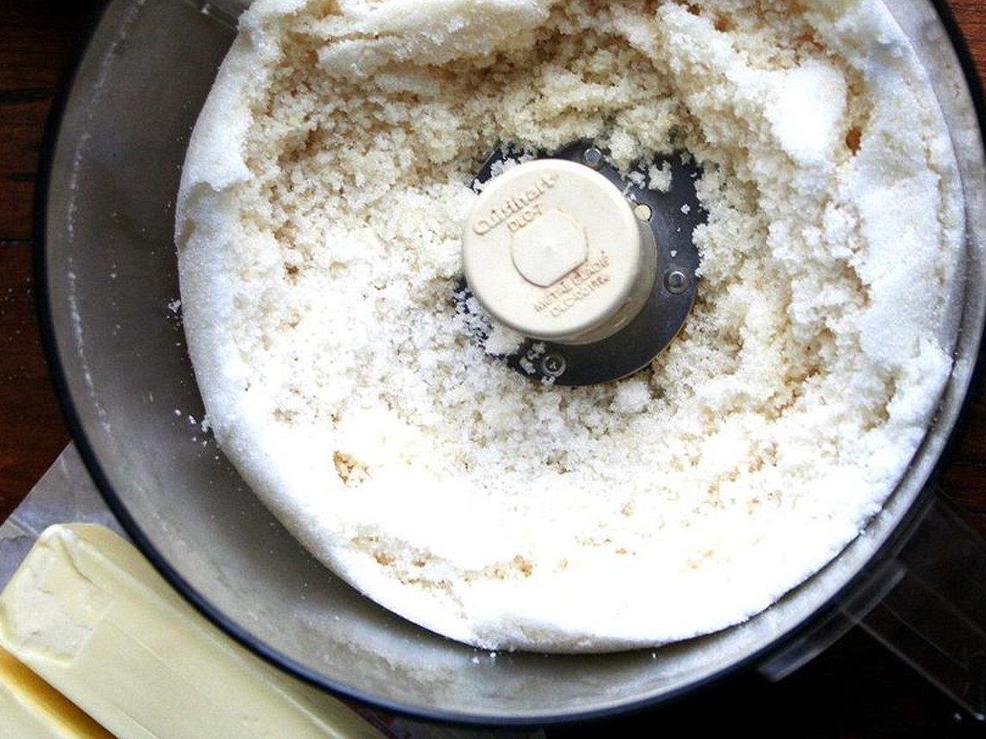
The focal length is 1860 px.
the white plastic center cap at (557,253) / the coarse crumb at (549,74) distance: 0.053 m
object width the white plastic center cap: 0.046 m
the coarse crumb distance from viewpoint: 0.465 m
